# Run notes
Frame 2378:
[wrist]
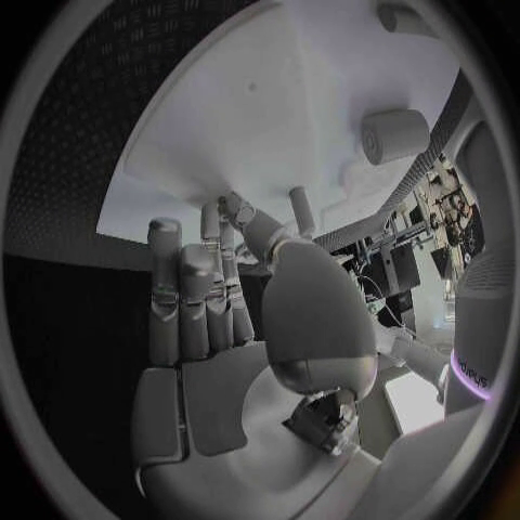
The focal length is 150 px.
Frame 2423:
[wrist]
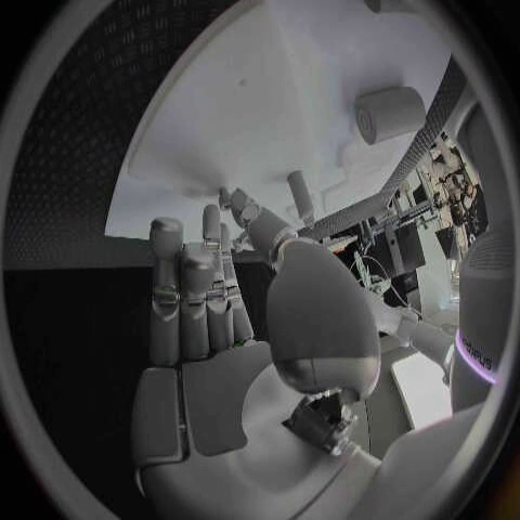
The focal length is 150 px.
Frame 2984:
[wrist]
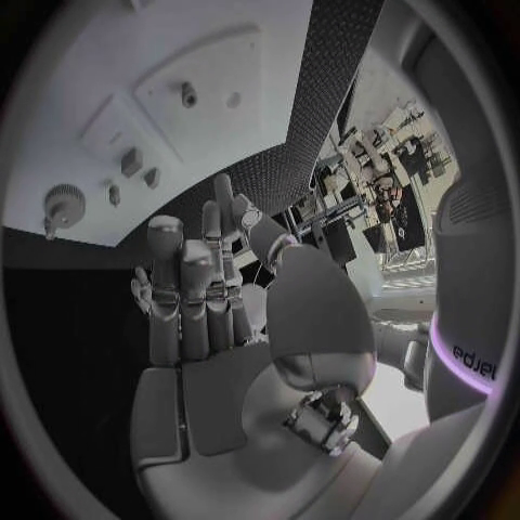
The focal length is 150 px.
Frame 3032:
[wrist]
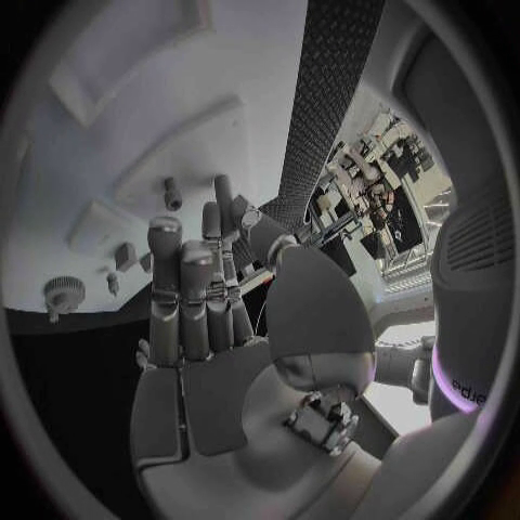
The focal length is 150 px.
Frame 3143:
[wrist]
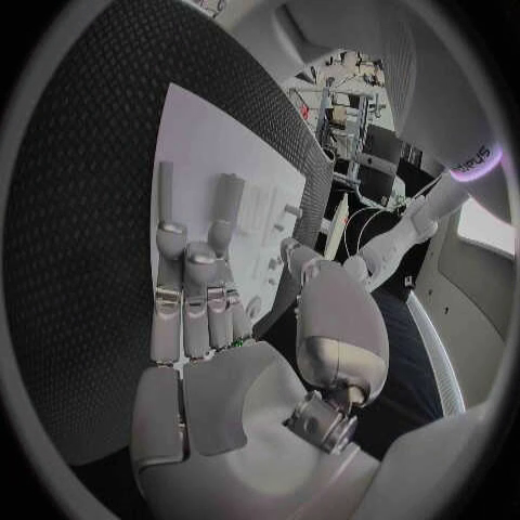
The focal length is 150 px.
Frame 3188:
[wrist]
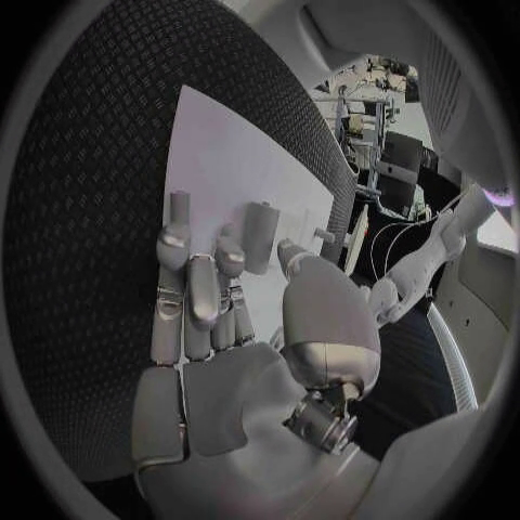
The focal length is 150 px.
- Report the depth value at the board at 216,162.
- 114 millimetres
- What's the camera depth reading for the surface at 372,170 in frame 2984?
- 1814 millimetres
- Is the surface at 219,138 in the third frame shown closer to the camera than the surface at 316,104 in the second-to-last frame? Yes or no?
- yes
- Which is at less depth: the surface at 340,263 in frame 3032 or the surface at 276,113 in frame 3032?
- the surface at 276,113 in frame 3032
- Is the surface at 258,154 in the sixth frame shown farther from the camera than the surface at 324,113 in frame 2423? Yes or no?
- yes
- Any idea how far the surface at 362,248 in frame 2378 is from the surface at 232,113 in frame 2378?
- 1468 millimetres
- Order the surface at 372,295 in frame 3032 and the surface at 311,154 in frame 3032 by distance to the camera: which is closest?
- the surface at 311,154 in frame 3032
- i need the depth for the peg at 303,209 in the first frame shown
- 127 millimetres
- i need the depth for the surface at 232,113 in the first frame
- 61 millimetres
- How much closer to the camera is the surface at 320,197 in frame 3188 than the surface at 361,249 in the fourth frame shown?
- 2932 millimetres
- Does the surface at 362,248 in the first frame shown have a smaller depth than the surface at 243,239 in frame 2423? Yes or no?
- no
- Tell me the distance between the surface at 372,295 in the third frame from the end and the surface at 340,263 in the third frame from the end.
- 3262 millimetres
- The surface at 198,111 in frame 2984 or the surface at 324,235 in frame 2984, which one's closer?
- the surface at 198,111 in frame 2984
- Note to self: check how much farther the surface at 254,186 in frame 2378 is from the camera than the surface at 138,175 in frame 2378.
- 49 millimetres
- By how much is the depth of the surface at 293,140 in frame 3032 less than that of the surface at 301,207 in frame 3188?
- 83 millimetres
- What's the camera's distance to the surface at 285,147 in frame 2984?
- 247 millimetres
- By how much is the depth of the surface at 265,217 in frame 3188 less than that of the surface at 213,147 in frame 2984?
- 33 millimetres
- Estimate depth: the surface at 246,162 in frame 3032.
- 142 millimetres
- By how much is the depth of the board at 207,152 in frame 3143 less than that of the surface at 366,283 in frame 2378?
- 1025 millimetres
